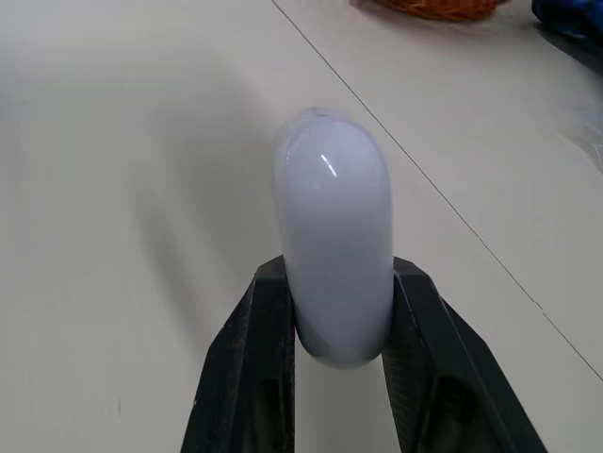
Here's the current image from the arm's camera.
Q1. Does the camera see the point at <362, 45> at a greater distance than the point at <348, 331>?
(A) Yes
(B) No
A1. A

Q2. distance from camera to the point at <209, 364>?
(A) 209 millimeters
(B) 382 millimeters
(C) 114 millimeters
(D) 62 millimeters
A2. D

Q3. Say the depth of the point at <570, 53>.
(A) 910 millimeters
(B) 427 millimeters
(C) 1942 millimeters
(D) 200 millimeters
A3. B

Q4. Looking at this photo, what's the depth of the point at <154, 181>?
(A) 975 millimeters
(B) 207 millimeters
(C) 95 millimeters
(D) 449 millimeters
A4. B

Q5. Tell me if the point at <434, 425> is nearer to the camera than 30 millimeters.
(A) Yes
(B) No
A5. B

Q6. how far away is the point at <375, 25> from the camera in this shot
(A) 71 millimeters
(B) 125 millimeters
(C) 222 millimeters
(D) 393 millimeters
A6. D

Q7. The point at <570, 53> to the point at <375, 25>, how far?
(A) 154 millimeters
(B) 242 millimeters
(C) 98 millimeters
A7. B

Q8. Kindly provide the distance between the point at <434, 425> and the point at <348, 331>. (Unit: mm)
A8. 22 millimeters

